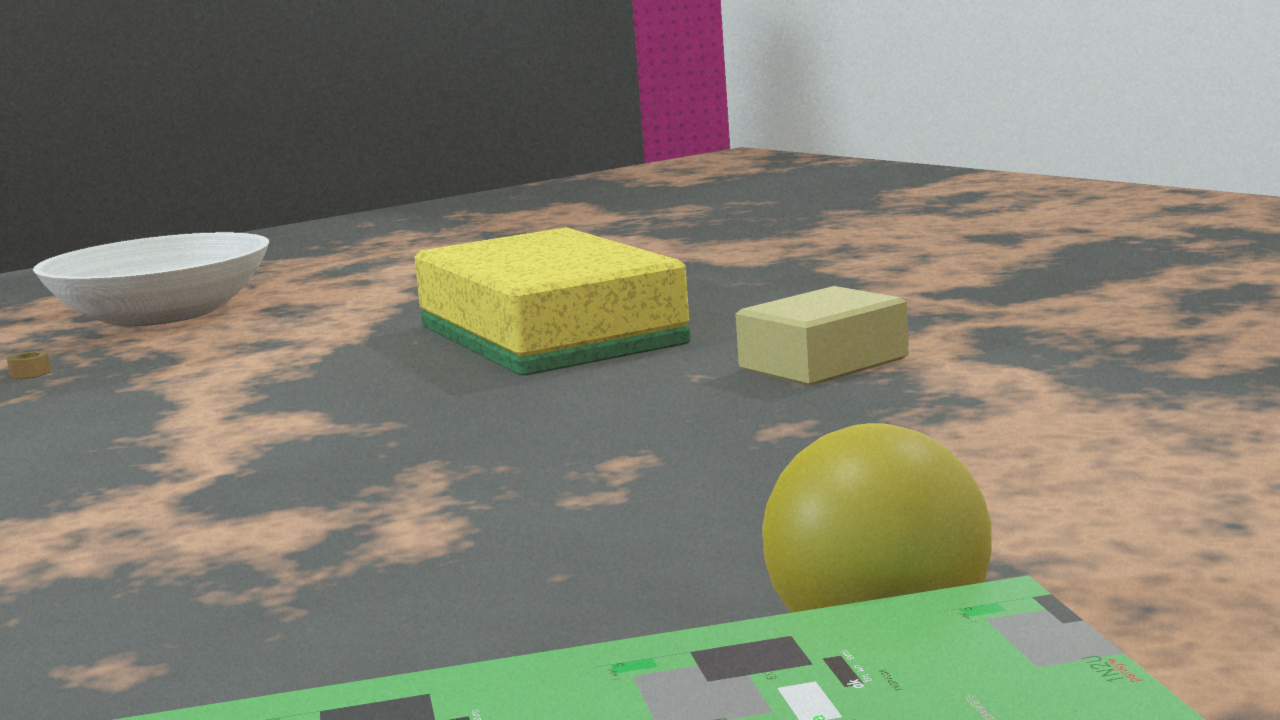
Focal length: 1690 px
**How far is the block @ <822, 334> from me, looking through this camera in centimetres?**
approx. 50.3 centimeters

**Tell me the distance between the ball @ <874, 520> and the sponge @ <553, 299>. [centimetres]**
approx. 25.8 centimeters

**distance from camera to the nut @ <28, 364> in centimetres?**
approx. 59.4 centimeters

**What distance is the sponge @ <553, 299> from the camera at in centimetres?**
approx. 54.2 centimeters

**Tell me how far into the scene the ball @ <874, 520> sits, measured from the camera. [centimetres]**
approx. 29.8 centimeters

